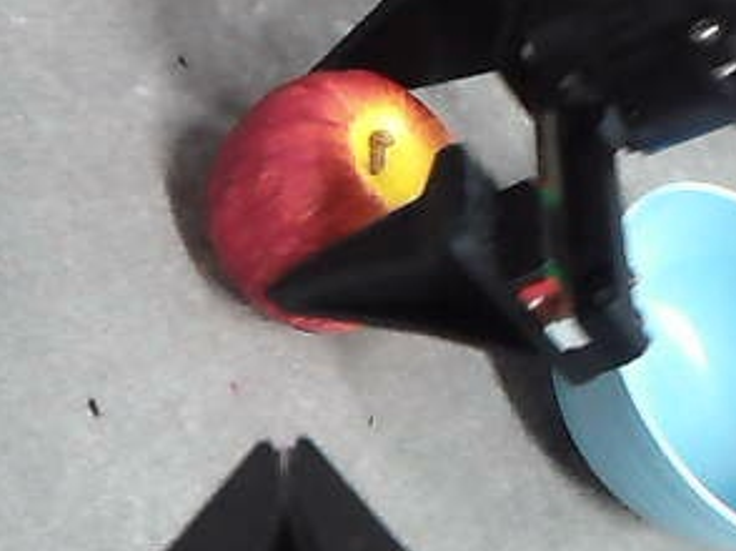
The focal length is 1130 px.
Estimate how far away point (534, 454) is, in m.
0.38
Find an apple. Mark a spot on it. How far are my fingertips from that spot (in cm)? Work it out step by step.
Where the fingertips would meet: pixel (295, 469), depth ≈ 12.3 cm
Apple: pixel (336, 146), depth ≈ 30.8 cm
Forward = object depth - fingertip depth = 30.8 - 12.3 = 18.5 cm
Right of the fingertips ≈ 1.3 cm
Down from the fingertips ≈ -4.3 cm
Straight-line distance = √(forward² + right² + down²) = √(18.5² + 1.3² + (-4.3)²) = 19.0 cm
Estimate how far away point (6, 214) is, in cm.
32.4
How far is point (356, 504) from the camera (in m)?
0.10
